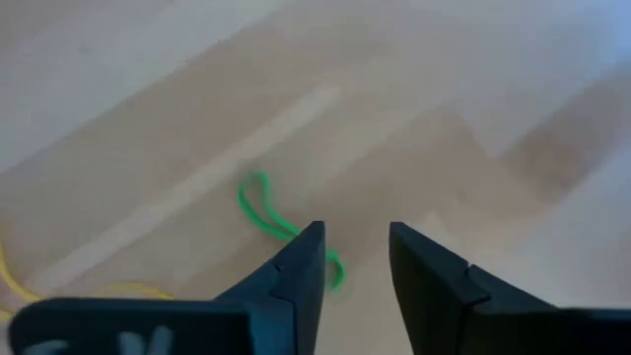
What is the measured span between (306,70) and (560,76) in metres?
0.163

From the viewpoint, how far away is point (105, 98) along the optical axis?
15.7cm

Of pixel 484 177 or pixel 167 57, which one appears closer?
pixel 167 57

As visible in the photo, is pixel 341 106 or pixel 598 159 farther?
pixel 598 159

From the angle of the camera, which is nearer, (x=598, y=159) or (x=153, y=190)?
(x=153, y=190)

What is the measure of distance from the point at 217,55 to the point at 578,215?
0.235 m

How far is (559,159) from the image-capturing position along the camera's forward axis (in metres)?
0.198

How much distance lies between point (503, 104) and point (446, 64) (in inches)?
1.71

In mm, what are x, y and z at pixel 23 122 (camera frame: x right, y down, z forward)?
(-140, -28, 150)

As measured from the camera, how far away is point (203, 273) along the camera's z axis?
161 mm

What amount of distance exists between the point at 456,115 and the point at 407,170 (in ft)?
0.148

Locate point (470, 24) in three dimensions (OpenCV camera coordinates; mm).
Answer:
(92, -95, 191)

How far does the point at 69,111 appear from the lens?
0.154 metres

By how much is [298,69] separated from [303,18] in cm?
2.9

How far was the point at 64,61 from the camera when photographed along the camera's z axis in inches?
6.07

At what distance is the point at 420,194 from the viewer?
182mm

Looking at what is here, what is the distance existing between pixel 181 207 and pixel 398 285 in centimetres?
11.6

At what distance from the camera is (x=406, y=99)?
7.20 inches

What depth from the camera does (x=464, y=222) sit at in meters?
0.186

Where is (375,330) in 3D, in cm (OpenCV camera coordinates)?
(3.1, 8.2, 17.5)

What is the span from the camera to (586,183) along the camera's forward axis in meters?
0.200
